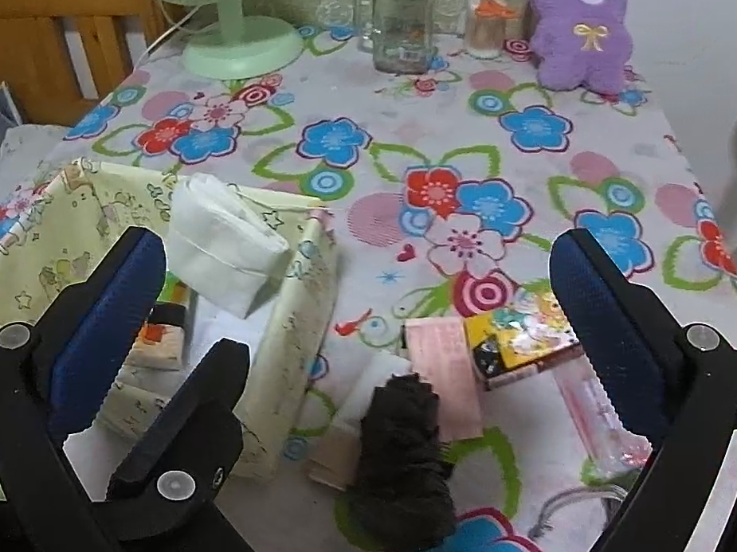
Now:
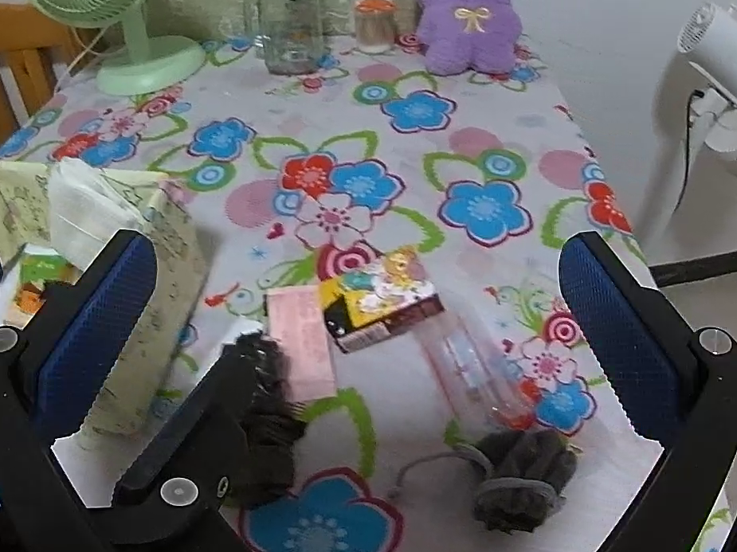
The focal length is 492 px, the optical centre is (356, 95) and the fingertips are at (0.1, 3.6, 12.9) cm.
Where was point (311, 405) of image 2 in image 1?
[457, 444]
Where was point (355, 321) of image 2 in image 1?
[508, 362]
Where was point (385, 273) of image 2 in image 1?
[539, 313]
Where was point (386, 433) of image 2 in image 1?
[528, 472]
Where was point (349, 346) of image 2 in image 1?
[496, 384]
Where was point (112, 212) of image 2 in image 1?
[253, 239]
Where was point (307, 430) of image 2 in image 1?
[454, 471]
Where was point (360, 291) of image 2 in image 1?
[512, 331]
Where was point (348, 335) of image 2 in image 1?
[499, 376]
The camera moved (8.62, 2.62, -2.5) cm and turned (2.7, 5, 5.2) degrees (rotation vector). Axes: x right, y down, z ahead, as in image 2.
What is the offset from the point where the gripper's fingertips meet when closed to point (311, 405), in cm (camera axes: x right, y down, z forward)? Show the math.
Match in image 1: (457, 444)
Lens distortion: too large to triangulate
Estimated depth ≈ 25.5 cm
Right of the camera ≈ -2.7 cm
Down from the camera ≈ 18.8 cm
From the fingertips = (right, down, depth) − fingertips = (-2.7, 18.8, 25.5) − (0.1, 3.6, 12.9) = (-2.8, 15.2, 12.6) cm
Would closing now pinch that exact spot? no
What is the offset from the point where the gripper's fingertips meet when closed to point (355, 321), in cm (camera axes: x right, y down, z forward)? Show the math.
Match in image 1: (508, 362)
Lens distortion: too large to triangulate
Estimated depth ≈ 28.5 cm
Right of the camera ≈ 0.0 cm
Down from the camera ≈ 14.1 cm
From the fingertips = (right, down, depth) − fingertips = (0.0, 14.1, 28.5) − (0.1, 3.6, 12.9) = (-0.1, 10.5, 15.6) cm
Would closing now pinch that exact spot? no
